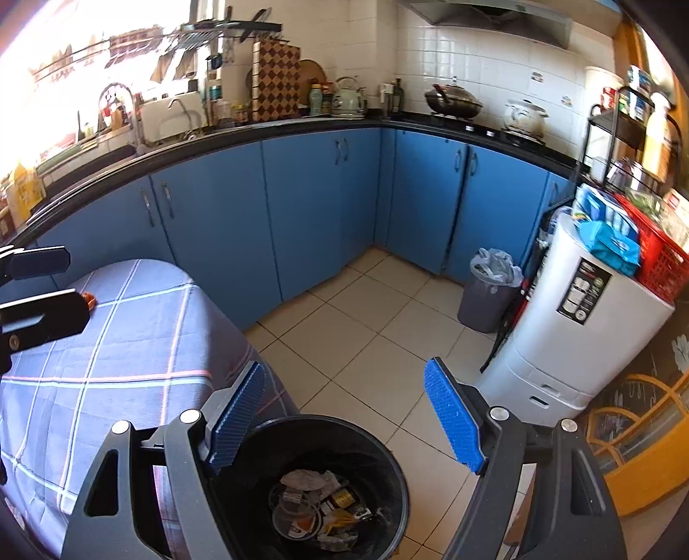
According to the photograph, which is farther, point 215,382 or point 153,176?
point 153,176

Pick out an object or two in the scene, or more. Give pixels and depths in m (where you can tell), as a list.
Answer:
- blue checked tablecloth (129, 345): 0.270 m
- small orange scrap (88, 300)
- white appliance (569, 336): 0.412 m
- black trash bin (383, 461): 0.257 m
- plastic liner (487, 297): 0.967 m

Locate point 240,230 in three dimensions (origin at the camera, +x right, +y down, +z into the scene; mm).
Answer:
(-347, -210, 824)

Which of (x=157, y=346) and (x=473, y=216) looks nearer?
(x=157, y=346)

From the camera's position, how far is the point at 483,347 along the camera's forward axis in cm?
102.1

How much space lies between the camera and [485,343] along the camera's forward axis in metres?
1.04

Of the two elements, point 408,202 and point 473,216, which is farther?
point 408,202

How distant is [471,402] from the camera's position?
0.258 feet

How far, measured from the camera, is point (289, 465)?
1.236 feet

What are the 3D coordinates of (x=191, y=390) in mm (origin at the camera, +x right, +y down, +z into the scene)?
(-160, 103, 233)

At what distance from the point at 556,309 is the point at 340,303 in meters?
0.93

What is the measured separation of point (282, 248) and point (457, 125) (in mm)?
1077

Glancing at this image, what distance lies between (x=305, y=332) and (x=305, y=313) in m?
0.11

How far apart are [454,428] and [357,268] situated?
137.3 centimetres

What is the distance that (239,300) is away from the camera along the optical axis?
0.95 meters

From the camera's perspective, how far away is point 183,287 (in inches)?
14.26

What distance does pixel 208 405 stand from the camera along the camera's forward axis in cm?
7.9

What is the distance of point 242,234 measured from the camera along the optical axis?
0.84 m
